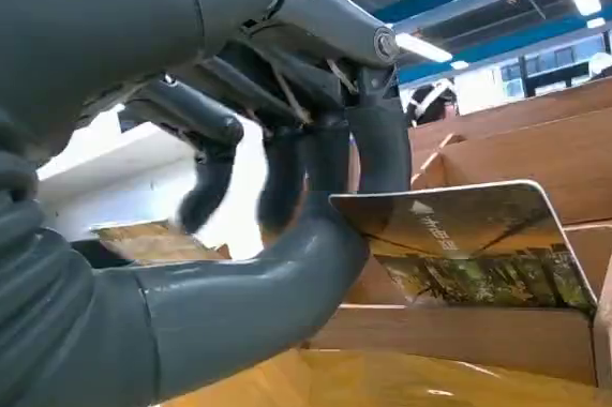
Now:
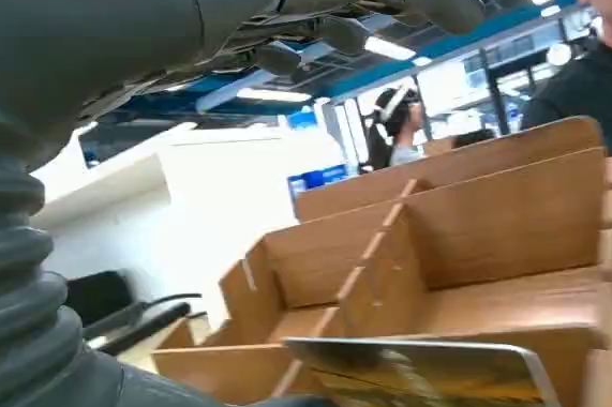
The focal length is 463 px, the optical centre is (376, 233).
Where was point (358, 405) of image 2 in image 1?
[399, 277]
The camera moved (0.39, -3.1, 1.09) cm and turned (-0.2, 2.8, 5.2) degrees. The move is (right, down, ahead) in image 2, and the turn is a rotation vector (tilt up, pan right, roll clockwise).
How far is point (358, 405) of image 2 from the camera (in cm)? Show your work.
Same point in image 1: (399, 277)
Lens distortion: small
Without the rotation = (399, 277) rotated by (0.2, -2.8, -5.2) degrees = (380, 274)
Parallax in y = 274 − 405 = -131 px
Pixels from centre = 274 − 233 = 41 px
Depth = (focal length × move down − pixels from centre × move ahead) ÷ parallax = (463 × (-3.1) − 41 × 1.09) ÷ (-131) = (-1435.3 − 44.69) ÷ (-131) = -1479.99 ÷ (-131) = 11.3 cm
